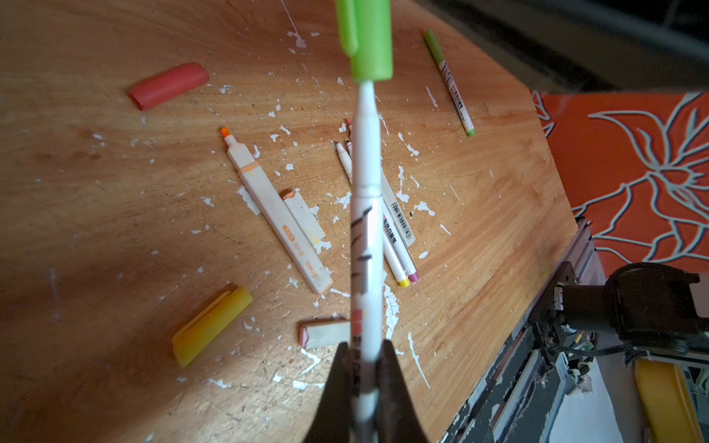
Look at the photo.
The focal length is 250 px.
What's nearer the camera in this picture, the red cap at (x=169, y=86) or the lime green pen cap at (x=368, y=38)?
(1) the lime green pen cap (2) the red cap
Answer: (1)
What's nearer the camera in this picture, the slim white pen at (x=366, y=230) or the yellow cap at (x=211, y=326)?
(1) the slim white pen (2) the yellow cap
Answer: (1)
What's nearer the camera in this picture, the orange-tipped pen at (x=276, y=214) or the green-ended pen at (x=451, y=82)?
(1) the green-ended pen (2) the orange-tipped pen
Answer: (2)
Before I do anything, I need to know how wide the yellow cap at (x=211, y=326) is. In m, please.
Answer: 0.015 m.
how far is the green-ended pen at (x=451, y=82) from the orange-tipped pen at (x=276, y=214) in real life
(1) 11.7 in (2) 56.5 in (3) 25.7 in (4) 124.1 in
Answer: (1)
